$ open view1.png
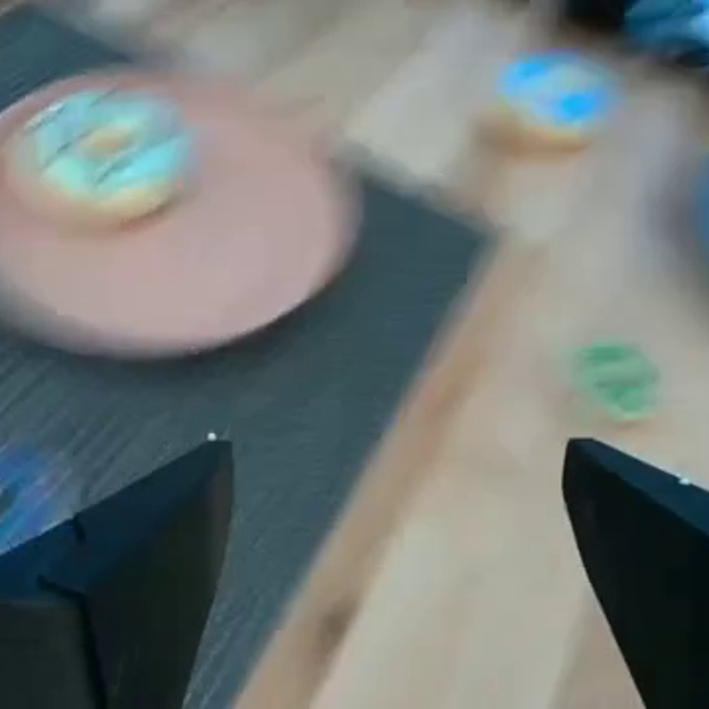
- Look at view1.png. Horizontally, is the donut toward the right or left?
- Left.
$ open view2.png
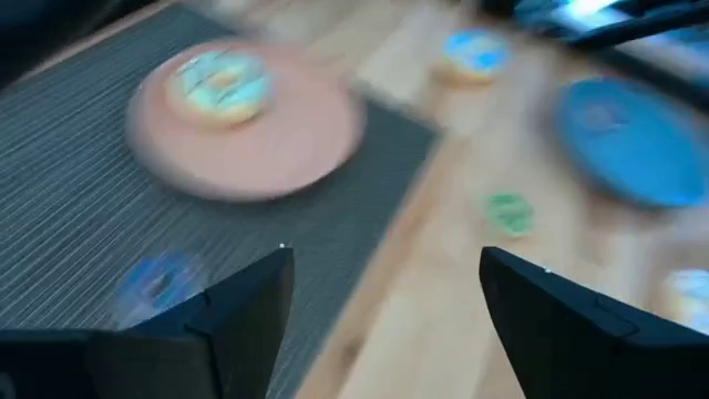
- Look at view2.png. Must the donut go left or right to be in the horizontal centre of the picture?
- Right.
